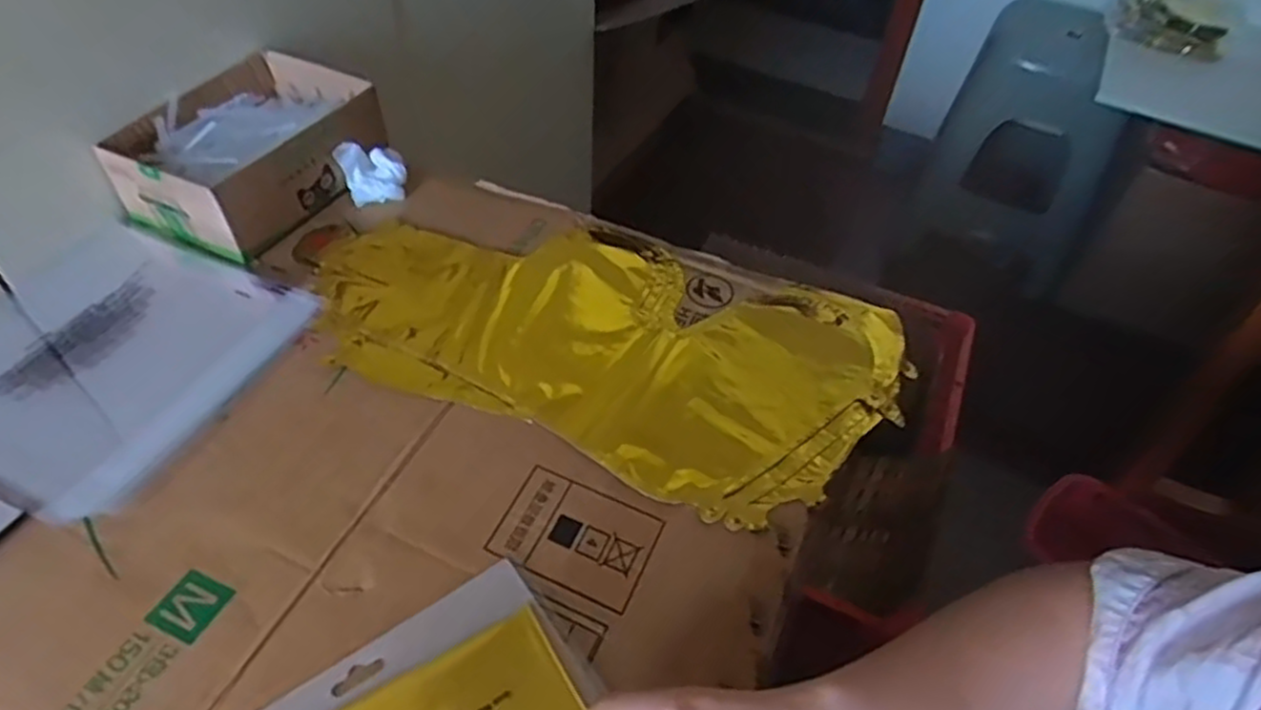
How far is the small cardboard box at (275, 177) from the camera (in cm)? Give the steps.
Endpoints: (132, 218), (370, 81)
True span: about 23.3 cm
Span in the image = sqrt((370 - 132)^2 + (218 - 81)^2) = 275 px
Focal length: about 760 px
Distance = focal length * true span / span in the image = 760 * 23.3 / 275 = 64.4 cm
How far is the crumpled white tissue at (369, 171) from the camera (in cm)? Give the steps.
Endpoints: (332, 158), (402, 158)
True span: about 5.9 cm
Span in the image = 402 - 332 = 70 px
Distance = focal length * true span / span in the image = 760 * 5.9 / 70 = 64.1 cm
